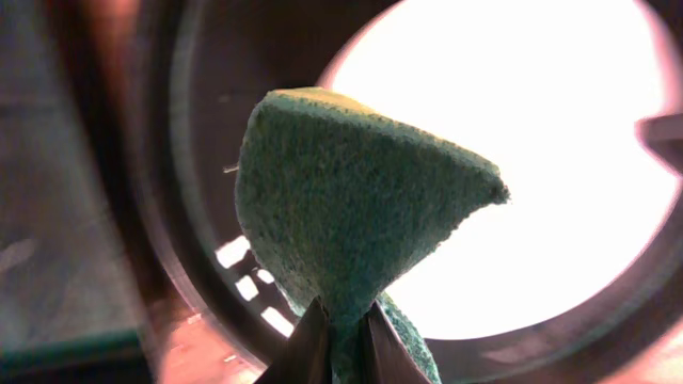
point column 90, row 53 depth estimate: 16.6 centimeters.
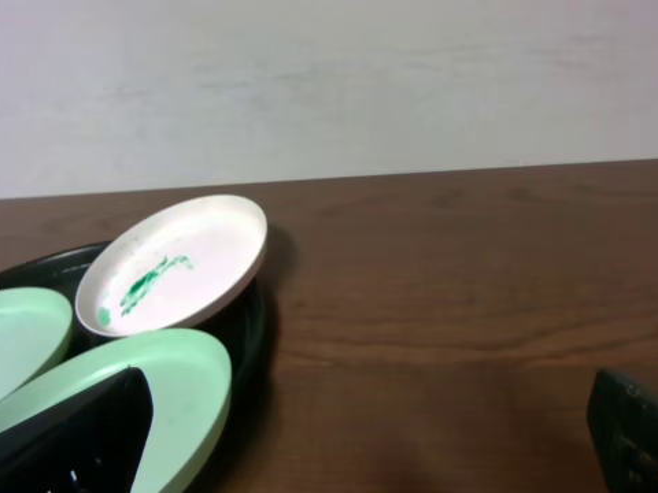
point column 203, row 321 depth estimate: 35.8 centimeters.
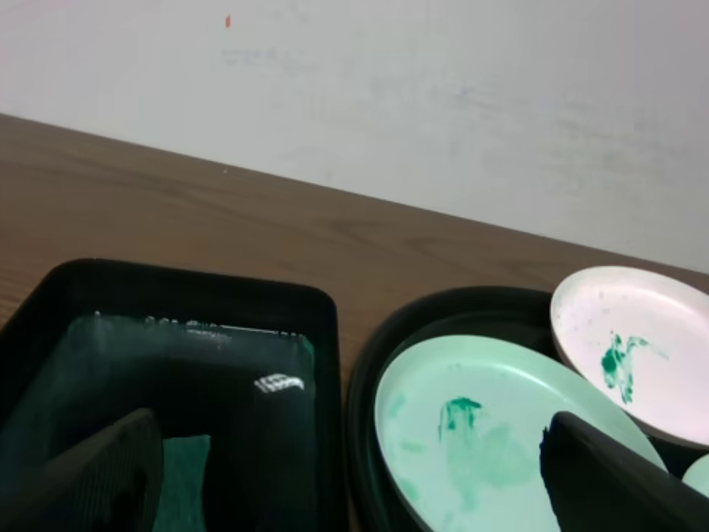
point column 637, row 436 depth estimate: 31.9 centimeters.
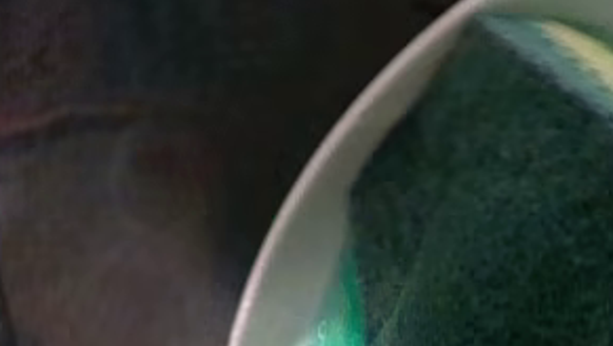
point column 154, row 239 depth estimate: 12.5 centimeters.
